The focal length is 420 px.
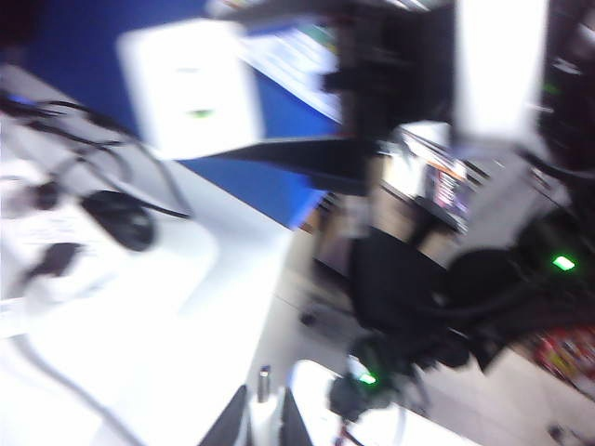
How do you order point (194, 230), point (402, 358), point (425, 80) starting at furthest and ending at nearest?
point (194, 230)
point (402, 358)
point (425, 80)

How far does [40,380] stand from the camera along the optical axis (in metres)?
0.393

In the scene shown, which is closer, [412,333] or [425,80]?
[425,80]

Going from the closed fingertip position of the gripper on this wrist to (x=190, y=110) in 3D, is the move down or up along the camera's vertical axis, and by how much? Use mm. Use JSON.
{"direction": "up", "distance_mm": 78}

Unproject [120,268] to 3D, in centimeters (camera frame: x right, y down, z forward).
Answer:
(-22.6, 5.4, 51.8)

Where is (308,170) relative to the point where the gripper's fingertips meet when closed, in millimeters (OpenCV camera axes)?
(11, -63, 102)

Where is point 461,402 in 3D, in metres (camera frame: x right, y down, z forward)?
(0.714, 0.818, 1.944)

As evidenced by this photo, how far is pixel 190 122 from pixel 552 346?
2.807m

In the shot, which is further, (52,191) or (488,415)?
(488,415)

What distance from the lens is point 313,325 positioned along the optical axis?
1771 mm

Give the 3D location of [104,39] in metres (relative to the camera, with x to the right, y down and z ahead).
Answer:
(-0.334, -0.307, 0.705)

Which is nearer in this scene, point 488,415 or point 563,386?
point 488,415

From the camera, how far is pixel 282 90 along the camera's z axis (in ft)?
2.292

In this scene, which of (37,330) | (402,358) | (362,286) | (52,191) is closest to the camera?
(37,330)

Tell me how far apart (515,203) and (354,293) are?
1.141 metres

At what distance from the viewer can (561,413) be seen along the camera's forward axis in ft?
7.678

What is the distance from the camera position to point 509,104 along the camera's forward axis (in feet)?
0.439

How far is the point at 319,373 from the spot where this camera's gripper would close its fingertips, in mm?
586

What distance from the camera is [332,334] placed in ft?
5.891

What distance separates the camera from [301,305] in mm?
1816

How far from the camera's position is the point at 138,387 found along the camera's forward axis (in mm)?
491

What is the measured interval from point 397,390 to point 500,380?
1.994 m

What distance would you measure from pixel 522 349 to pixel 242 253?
2.346 m

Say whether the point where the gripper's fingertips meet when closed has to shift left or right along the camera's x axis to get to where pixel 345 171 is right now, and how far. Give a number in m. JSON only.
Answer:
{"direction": "right", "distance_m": 0.028}

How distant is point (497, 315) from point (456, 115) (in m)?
0.410

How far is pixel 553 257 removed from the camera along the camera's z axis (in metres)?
0.445

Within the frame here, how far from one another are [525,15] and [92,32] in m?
0.759
